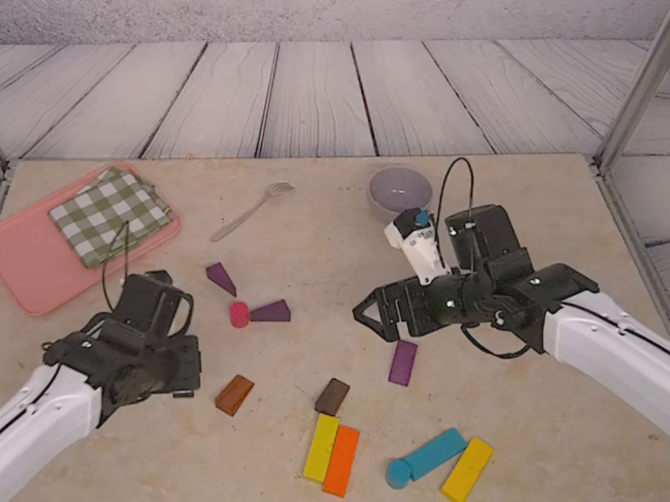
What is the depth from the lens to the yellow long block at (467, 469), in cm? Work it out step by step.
Edge pixels: (451, 500), (483, 438)
Actual size ≈ 9.3 cm
Size in pixels = √((483 − 451)² + (500 − 438)²) = 70 px
Focal length ≈ 640 px
Distance from the camera = focal length × actual size ÷ size in pixels = 640 × 9.3 ÷ 70 = 85.0 cm
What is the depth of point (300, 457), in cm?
87.0
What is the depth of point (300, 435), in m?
0.892
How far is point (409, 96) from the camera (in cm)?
117.2
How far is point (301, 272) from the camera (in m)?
1.076
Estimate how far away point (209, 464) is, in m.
0.869
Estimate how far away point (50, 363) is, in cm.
58.6
